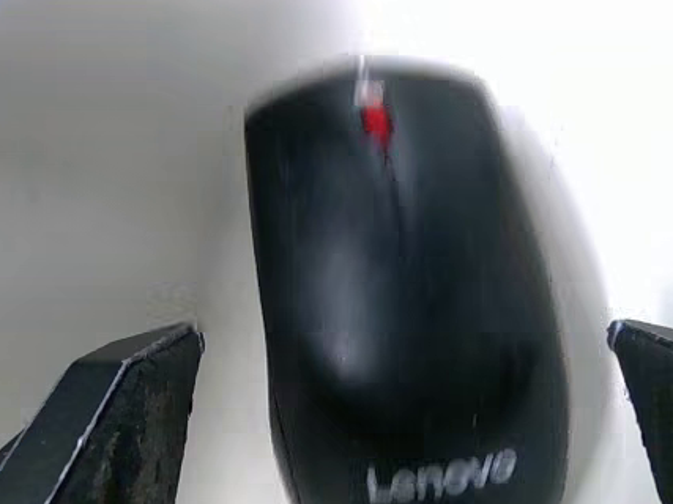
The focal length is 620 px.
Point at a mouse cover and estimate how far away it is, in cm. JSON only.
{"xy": [402, 323], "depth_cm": 10.6}
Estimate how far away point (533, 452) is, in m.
0.106
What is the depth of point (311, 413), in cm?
10.6
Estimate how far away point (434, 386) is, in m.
0.103
